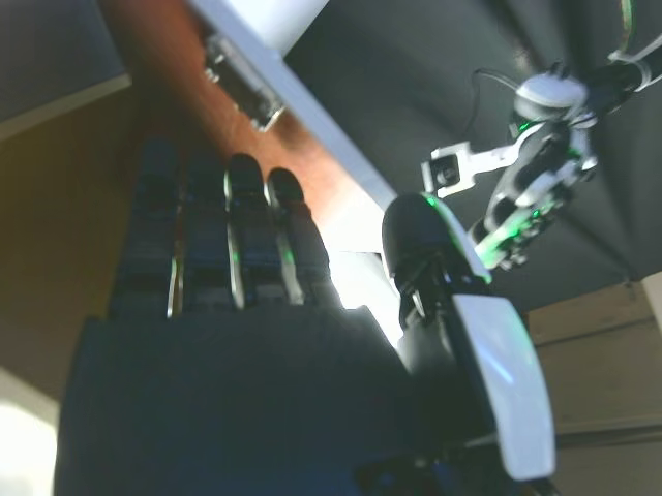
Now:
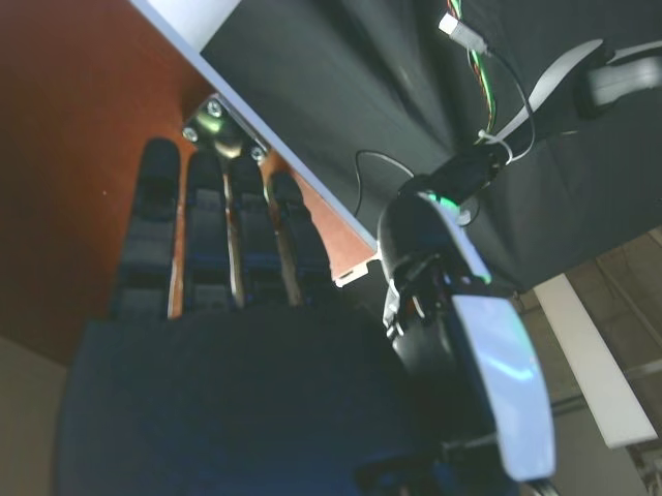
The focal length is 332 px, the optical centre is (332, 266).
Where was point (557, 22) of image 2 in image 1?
out of view
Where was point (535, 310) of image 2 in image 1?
[643, 324]
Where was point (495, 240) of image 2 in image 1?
[610, 214]
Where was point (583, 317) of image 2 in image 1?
out of view
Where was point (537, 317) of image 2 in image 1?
[644, 332]
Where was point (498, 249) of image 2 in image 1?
[611, 225]
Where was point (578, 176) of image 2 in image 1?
out of view
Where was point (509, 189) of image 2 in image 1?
[634, 156]
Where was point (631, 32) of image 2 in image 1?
out of view
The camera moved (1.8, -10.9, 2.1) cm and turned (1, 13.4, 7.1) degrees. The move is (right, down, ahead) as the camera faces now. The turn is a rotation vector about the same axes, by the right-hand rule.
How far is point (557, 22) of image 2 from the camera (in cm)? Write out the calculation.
In image 1: out of view, so can't triangulate
Depth ≈ 61.0 cm
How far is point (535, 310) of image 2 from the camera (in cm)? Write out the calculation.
In image 1: (643, 324)
Lens distortion: too large to triangulate
Depth ≈ 195.7 cm
